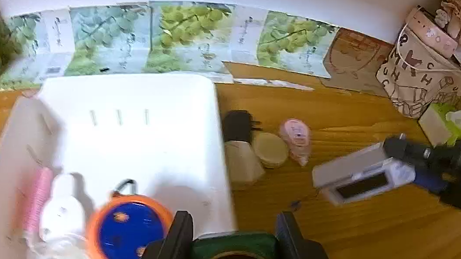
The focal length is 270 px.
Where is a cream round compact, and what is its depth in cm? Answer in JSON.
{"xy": [269, 149], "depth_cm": 35.2}
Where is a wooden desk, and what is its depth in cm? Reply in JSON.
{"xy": [362, 230], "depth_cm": 32.0}
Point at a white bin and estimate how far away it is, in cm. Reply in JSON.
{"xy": [127, 138], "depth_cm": 33.7}
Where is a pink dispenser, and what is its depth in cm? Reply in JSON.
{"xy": [295, 135], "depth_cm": 37.6}
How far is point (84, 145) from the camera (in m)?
0.316
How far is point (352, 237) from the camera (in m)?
0.311
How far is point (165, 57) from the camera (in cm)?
45.8
